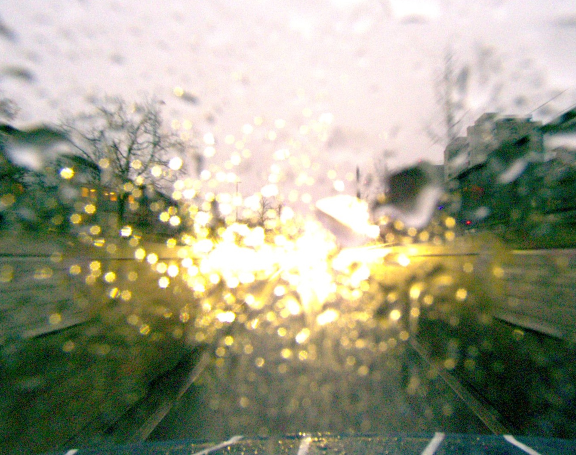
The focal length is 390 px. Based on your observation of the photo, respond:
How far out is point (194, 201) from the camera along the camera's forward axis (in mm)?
58016

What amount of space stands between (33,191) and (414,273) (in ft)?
171

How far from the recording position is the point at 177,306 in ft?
25.9

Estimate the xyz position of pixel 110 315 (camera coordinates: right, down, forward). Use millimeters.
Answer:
(-2353, 1166, 5318)

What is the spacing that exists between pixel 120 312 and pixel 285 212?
32314mm

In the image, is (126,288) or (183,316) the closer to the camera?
(126,288)

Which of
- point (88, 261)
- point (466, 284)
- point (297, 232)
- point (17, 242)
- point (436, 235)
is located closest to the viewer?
point (88, 261)

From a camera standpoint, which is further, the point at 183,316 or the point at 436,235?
the point at 183,316

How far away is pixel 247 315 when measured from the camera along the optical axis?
8648 mm

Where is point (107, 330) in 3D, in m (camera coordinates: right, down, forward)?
(-2.36, 1.37, 5.26)

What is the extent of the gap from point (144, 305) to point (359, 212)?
28.9m

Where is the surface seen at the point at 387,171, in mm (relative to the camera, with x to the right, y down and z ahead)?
(5204, -2890, 20105)

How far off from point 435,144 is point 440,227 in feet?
13.0

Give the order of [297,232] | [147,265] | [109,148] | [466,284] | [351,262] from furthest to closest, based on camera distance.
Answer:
[297,232]
[109,148]
[351,262]
[147,265]
[466,284]

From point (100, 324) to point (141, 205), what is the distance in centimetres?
242

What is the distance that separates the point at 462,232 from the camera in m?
5.96

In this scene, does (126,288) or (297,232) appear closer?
(126,288)

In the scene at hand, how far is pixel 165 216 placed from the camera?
8078mm

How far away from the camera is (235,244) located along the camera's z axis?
1504 cm

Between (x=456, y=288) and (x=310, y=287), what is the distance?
7.71 m

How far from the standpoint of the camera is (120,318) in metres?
5.60

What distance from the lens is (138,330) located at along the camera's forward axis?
20.2 ft

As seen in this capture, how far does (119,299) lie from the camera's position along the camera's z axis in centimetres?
562
